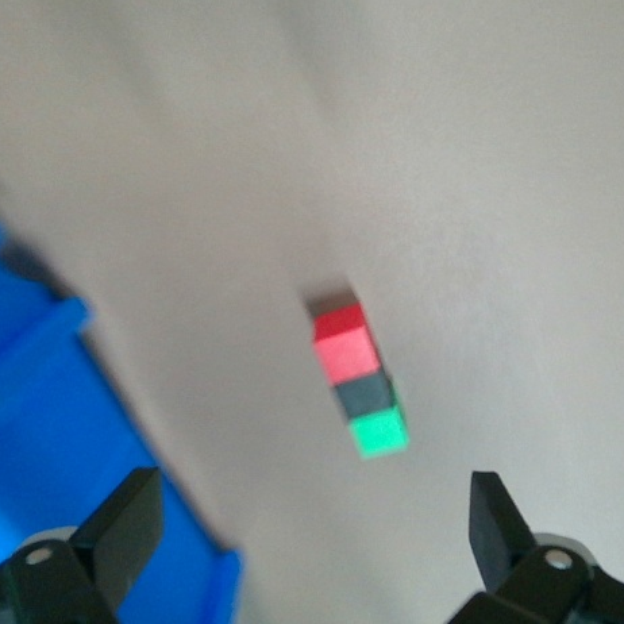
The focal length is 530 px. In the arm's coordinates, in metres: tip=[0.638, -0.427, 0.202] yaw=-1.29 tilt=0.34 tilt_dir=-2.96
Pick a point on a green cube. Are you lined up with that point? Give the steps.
Green cube: at (380, 434)
Where the gripper would land: (343, 269)
Error right in the image ≈ 0.024 m
Error up in the image ≈ -0.105 m
Image right, in the arm's axes = (cos(yaw), sin(yaw)) = (cos(-1.29), sin(-1.29)) = (0.277, -0.961)
Image up, in the arm's axes = (-sin(yaw), cos(yaw)) = (0.961, 0.277)
Move = error right × image right + error up × image up = 0.024 × (0.277, -0.961) + (-0.105) × (0.961, 0.277) = (-0.094, -0.052) m
New position = tip + move = (0.638, -0.427) + (-0.094, -0.052) = (0.544, -0.479) m
Length of the move = √((-0.094)² + (-0.052)²) = 0.107 m
Lined up (within 0.02 m)? 0.107 ≥ 0.02, so no
